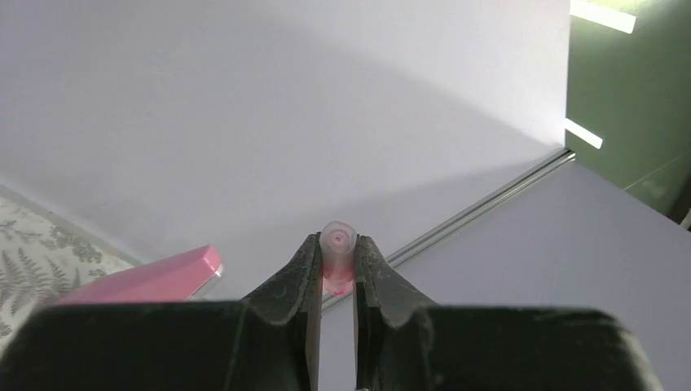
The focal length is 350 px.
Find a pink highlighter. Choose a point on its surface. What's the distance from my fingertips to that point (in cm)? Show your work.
Where the fingertips would meet: at (342, 243), depth ≈ 14.9 cm
Pink highlighter: at (339, 236), depth ≈ 12.6 cm
Forward = object depth − fingertip depth = 12.6 − 14.9 = -2.3 cm
Right of the fingertips ≈ -0.1 cm
Down from the fingertips ≈ -0.5 cm
Straight-line distance = √(forward² + right² + down²) = √((-2.3)² + (-0.1)² + (-0.5)²) = 2.4 cm
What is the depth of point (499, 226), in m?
0.891
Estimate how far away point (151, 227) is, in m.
0.591
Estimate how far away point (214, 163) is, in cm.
55.9
